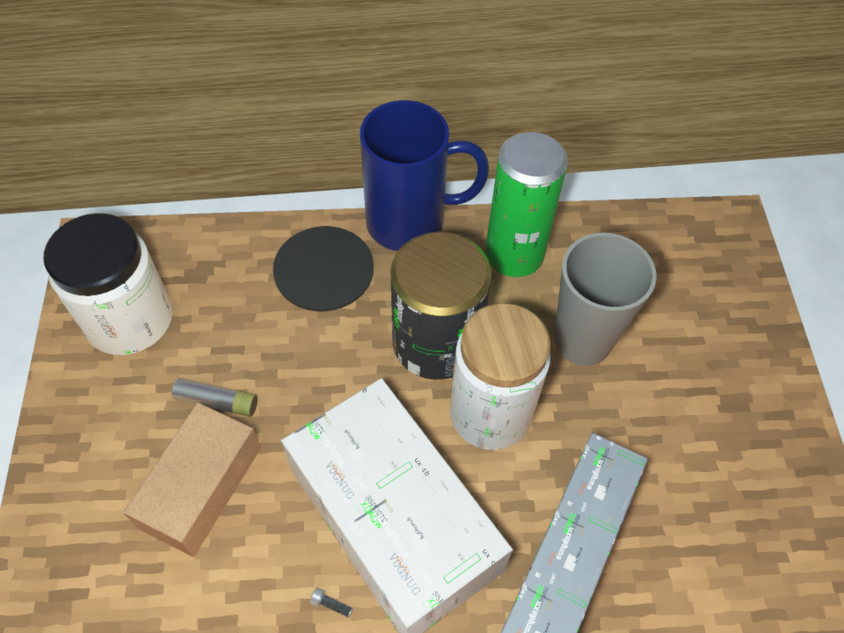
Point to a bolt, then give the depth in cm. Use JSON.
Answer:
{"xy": [330, 602], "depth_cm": 58.1}

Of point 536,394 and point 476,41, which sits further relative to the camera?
point 476,41

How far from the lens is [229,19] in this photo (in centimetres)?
183.1

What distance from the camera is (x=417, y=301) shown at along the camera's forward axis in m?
0.592

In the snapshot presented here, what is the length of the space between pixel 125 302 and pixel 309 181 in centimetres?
100.2

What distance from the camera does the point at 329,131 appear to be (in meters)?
1.666

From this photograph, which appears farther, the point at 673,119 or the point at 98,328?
the point at 673,119

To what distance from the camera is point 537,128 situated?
66.14 inches

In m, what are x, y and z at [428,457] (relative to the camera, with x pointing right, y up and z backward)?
(0.005, -0.099, -0.582)

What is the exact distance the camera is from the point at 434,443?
0.654 metres

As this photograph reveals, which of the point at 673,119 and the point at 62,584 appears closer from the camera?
the point at 62,584

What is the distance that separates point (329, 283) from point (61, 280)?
218 mm

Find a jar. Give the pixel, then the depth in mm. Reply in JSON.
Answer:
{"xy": [498, 374], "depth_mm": 548}

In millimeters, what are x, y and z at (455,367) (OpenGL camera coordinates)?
(24, -36, -589)

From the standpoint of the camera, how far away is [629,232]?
2.506ft

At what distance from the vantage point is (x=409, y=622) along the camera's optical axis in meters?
0.525

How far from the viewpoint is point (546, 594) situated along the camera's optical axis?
0.558m

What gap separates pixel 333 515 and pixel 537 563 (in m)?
0.143

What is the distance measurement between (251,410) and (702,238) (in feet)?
1.410
